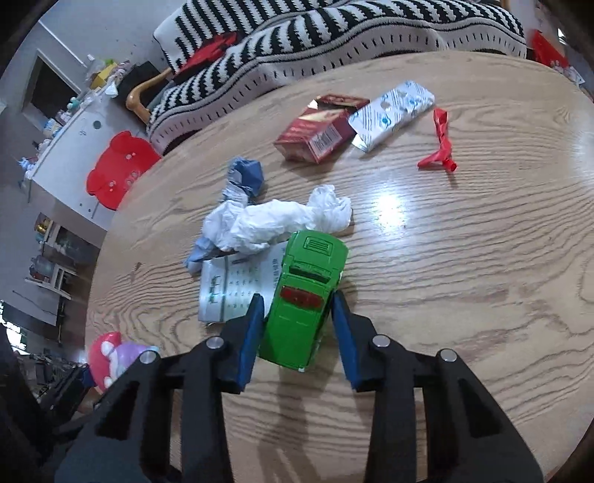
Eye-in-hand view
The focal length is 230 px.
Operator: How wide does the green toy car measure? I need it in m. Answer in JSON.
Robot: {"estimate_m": 0.03}
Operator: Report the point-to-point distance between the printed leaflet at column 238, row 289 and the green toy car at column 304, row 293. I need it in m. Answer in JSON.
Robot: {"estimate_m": 0.07}
